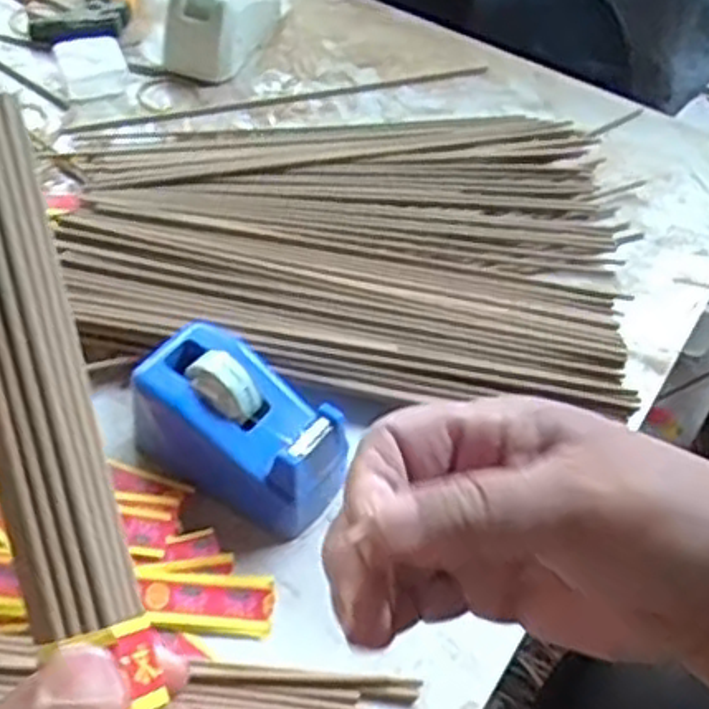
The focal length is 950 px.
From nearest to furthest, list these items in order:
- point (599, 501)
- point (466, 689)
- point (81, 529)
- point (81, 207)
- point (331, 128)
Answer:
point (81, 529) → point (599, 501) → point (466, 689) → point (81, 207) → point (331, 128)

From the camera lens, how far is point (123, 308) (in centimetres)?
48.7

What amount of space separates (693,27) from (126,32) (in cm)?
52.7

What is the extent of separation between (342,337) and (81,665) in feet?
1.03

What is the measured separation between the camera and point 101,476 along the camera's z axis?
0.22 m

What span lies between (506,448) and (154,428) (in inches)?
9.40

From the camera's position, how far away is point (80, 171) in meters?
0.58

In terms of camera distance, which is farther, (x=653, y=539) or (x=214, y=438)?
(x=214, y=438)

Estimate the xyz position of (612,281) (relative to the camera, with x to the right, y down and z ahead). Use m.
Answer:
(0.154, -0.044, 0.573)

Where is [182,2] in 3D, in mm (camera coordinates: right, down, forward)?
(-120, -246, 659)

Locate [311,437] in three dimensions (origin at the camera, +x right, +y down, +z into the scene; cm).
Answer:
(-1.9, 3.7, 41.8)

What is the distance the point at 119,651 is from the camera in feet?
0.68

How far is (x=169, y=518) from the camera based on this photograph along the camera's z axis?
426 mm

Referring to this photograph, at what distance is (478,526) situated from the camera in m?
0.23

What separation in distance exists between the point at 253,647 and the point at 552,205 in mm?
343

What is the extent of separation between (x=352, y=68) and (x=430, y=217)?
19.1 centimetres

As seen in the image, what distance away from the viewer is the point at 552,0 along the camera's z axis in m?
0.77

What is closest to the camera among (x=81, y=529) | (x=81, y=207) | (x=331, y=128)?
(x=81, y=529)

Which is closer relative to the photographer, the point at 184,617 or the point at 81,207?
the point at 184,617

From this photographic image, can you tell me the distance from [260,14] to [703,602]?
1.895 feet

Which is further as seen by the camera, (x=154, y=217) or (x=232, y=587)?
(x=154, y=217)

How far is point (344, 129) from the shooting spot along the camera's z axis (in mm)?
661

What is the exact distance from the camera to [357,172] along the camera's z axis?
1.970ft
